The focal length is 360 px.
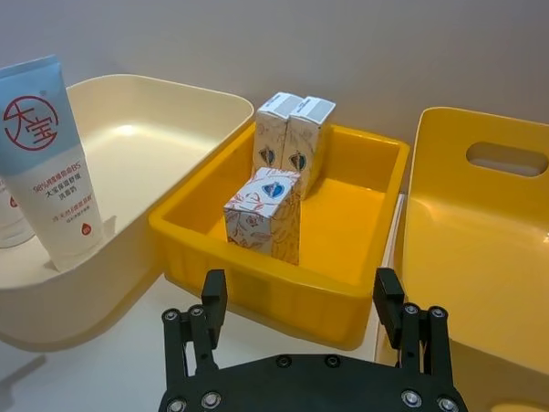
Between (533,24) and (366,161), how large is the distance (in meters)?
0.197

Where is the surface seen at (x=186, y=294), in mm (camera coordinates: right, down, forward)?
(-77, 77, 314)

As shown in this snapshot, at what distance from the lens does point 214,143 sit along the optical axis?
1.656 feet

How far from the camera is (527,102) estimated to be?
1.140 ft

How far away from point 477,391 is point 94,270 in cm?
23.8

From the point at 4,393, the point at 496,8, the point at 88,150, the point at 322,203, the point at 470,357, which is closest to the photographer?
the point at 470,357

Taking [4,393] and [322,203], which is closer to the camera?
[4,393]

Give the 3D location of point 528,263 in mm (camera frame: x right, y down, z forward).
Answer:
(263, 60, 364)

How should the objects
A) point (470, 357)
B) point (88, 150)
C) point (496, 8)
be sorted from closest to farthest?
point (470, 357) < point (496, 8) < point (88, 150)

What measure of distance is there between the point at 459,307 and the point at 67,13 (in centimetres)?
60.8

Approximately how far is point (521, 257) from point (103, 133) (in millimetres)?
550

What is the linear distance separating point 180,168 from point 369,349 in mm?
315

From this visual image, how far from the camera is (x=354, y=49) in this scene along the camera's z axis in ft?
1.253

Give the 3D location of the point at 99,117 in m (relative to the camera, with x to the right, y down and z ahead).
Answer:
(-0.249, -0.126, 0.511)

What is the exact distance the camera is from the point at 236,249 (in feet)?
0.847

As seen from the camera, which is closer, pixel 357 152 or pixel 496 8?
pixel 496 8

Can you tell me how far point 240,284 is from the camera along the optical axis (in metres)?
0.277

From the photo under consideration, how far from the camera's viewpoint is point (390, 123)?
16.18 inches

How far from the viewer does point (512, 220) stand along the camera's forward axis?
404mm

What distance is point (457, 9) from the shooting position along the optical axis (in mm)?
327

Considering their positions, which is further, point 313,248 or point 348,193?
point 348,193

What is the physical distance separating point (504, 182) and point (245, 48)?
333 mm

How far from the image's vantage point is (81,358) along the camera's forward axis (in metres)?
0.263
